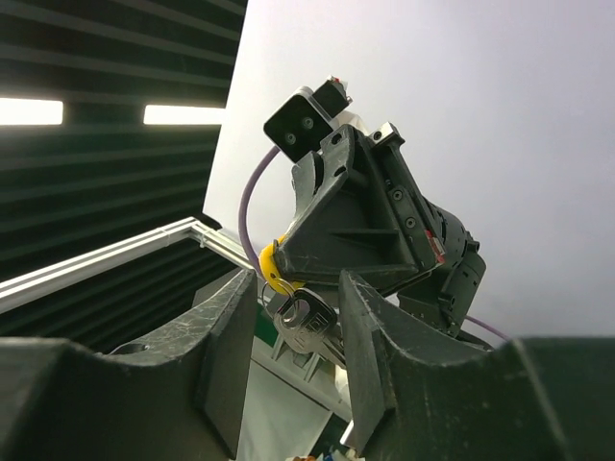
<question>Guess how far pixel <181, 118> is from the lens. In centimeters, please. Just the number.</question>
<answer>248.6</answer>
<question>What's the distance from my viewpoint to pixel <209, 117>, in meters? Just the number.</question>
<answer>2.712</answer>
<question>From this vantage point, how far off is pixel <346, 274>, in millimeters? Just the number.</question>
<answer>135</answer>
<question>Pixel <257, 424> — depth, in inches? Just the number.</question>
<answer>114.4</answer>
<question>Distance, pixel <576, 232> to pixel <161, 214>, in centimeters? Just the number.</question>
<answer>282.5</answer>
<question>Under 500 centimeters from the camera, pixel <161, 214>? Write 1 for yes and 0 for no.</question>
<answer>1</answer>
